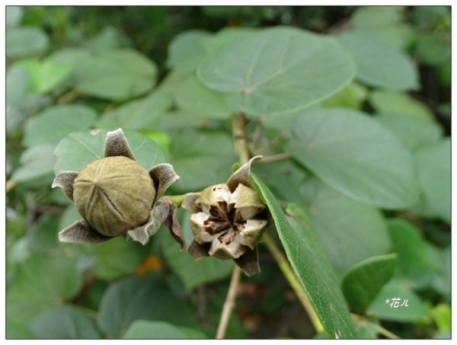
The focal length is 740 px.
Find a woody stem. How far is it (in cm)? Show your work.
Location: (237, 269)
Opposite edges: (222, 338), (241, 113)
Apparent size = √((241 − 222)² + (338 − 113)²) = 226 px
Physical size ≈ 7.9 cm
Distance = focal length × physical size ÷ apparent size = 740 × 7.9 ÷ 226 = 25.9 cm
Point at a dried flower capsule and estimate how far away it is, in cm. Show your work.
Location: (118, 197)
Opposite edges: (52, 186), (174, 205)
Apparent size = √((174 − 52)² + (205 − 186)²) = 123 px
Physical size ≈ 3.2 cm
Distance = focal length × physical size ÷ apparent size = 740 × 3.2 ÷ 123 = 19.3 cm
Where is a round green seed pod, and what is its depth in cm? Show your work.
Location: (114, 195)
Opposite edges: (74, 183), (151, 206)
Apparent size = √((151 − 74)² + (206 − 183)²) = 80 px
Physical size ≈ 2.0 cm
Distance = focal length × physical size ÷ apparent size = 740 × 2.0 ÷ 80 = 18.5 cm
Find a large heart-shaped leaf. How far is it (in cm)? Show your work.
Location: (311, 266)
Opposite edges: (253, 174), (347, 337)
Apparent size = √((347 − 253)² + (337 − 174)²) = 188 px
Physical size ≈ 4.9 cm
Distance = focal length × physical size ÷ apparent size = 740 × 4.9 ÷ 188 = 19.3 cm
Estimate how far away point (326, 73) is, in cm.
27.2
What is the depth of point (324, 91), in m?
0.261
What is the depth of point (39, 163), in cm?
27.9
